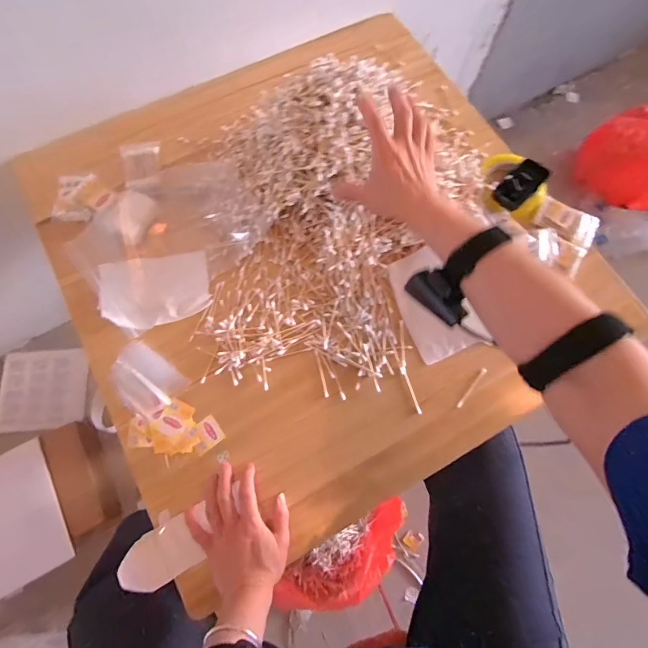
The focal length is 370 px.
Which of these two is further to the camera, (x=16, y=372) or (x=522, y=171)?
(x=16, y=372)

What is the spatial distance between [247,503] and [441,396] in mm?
309

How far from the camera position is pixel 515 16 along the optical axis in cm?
132.5

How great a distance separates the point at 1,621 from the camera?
985 mm

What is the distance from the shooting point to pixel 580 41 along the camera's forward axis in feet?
4.362

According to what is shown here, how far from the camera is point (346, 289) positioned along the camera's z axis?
581 millimetres

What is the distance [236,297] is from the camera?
0.600 meters

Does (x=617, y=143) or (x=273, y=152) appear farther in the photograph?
(x=617, y=143)

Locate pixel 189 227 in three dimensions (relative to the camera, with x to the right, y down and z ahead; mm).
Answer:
(-227, -163, 623)

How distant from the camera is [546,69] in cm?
142.0

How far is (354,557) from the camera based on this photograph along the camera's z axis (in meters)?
0.829

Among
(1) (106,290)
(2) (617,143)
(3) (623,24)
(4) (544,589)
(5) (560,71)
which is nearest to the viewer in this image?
(4) (544,589)

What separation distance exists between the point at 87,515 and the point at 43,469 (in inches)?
8.16

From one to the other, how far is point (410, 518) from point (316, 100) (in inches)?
39.61

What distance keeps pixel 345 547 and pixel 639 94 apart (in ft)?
5.987

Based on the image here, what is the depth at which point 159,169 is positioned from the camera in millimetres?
655

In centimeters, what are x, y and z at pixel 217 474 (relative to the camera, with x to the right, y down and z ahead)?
(-14.8, 21.1, 51.4)

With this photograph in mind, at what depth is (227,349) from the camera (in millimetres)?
552

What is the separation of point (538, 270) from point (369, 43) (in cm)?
71.0

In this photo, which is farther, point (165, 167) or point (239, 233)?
point (165, 167)

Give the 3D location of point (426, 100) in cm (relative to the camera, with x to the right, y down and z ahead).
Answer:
(19.6, -42.8, 70.3)

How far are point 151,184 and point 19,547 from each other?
5.224 ft

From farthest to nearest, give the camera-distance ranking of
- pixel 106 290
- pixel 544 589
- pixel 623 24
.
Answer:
1. pixel 623 24
2. pixel 106 290
3. pixel 544 589
